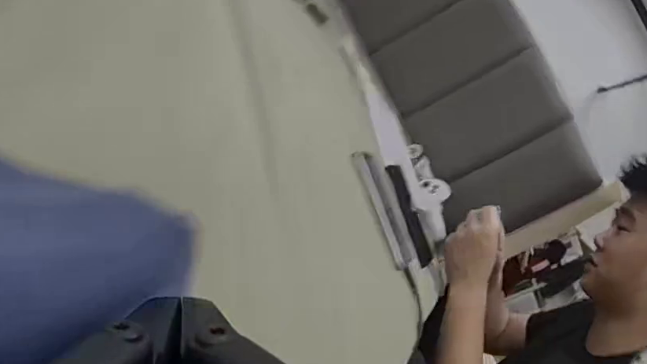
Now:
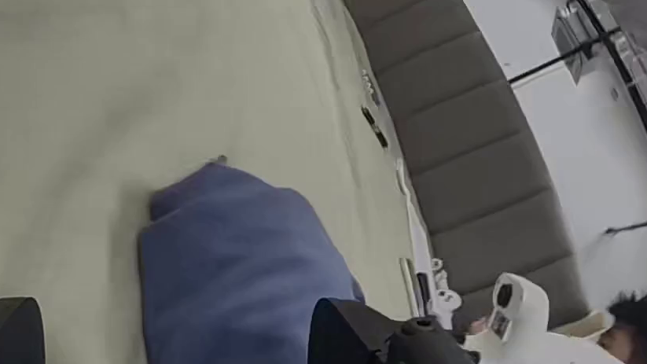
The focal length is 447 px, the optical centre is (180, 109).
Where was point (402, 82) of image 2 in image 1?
out of view
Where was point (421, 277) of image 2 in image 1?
[393, 171]
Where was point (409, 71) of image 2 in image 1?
out of view
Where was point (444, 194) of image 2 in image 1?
[411, 69]
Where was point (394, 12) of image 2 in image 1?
out of view
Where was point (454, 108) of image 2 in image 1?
out of view
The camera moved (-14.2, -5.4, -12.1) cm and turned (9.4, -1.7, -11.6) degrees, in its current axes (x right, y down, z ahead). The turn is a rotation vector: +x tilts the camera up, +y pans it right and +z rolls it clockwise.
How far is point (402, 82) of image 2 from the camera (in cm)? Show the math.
In image 1: out of view, so can't triangulate
Estimated depth ≈ 114.5 cm
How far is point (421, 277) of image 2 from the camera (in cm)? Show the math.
In image 1: (393, 171)
Lens distortion: too large to triangulate
Estimated depth ≈ 72.9 cm
